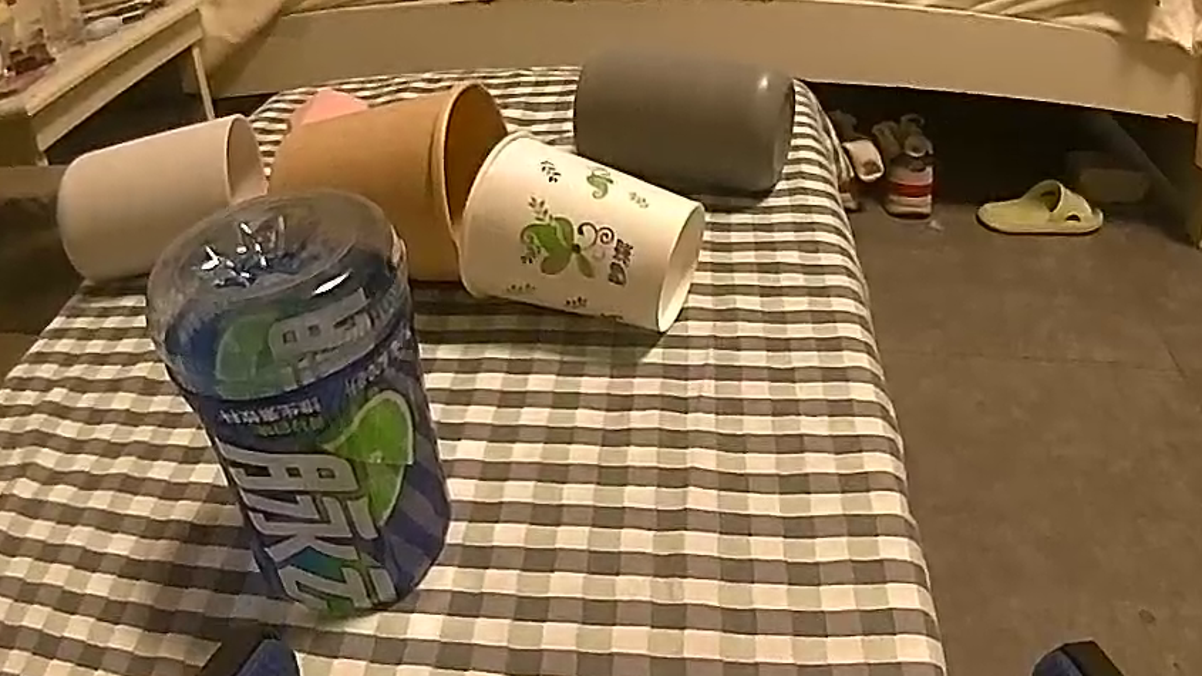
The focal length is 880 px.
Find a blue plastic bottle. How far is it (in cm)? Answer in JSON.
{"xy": [278, 313], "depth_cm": 19.0}
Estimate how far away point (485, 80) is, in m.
0.574
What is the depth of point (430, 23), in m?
1.257
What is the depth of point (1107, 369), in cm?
116.2
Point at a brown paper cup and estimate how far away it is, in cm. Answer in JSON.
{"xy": [411, 152], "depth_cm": 32.3}
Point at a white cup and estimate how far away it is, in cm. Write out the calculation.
Position in the image: (562, 229)
Opposite edges: (565, 310), (596, 162)
Apparent size = √((596 − 565)² + (310 − 162)²) = 151 px
Real size ≈ 5.8 cm
Depth = focal length × real size ÷ apparent size = 880 × 5.8 ÷ 151 = 33.8 cm
